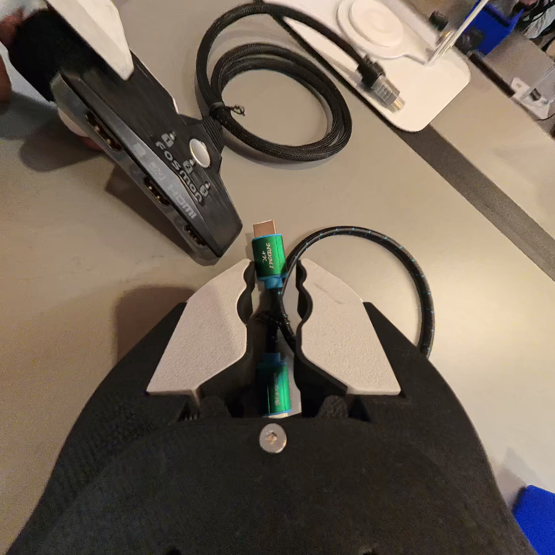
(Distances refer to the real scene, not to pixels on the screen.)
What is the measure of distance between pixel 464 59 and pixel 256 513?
454mm

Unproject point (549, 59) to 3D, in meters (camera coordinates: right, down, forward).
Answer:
(1.494, -1.198, 1.281)

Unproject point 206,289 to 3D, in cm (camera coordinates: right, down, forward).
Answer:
(-3.1, 0.5, 10.2)

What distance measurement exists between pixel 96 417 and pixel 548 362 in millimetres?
309

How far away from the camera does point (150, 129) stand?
0.102 metres

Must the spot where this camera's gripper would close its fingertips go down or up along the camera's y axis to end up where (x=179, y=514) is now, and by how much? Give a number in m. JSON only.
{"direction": "down", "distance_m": 0.049}

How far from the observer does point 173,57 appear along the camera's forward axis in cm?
18.9

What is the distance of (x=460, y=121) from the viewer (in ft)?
0.837

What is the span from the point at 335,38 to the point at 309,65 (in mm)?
33

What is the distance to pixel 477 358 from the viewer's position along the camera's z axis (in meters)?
0.182

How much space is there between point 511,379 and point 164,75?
14.31 inches

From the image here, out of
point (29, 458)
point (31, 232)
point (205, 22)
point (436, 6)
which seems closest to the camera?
point (29, 458)

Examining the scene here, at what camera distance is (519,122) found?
0.281m

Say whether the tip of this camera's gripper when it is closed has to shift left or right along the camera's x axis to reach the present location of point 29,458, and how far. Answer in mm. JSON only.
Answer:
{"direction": "left", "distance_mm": 117}

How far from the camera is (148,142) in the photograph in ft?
0.329

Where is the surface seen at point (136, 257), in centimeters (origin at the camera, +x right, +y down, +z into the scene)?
(-8.8, -1.2, 14.5)

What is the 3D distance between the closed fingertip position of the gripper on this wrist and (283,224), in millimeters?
43

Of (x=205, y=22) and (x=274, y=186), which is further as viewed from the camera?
(x=205, y=22)

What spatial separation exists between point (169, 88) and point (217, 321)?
0.199 m

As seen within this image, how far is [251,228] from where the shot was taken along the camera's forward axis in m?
0.168

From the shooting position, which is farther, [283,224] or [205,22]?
[205,22]

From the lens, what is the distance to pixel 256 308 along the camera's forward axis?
15.4 centimetres

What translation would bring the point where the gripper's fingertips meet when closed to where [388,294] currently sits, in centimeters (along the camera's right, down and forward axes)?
(8.6, 2.1, 3.5)

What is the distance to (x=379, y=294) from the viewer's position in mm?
178

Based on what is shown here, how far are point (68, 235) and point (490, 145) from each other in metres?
0.396

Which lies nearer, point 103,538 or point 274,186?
point 103,538

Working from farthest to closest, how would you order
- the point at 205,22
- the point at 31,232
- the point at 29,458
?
the point at 205,22, the point at 31,232, the point at 29,458
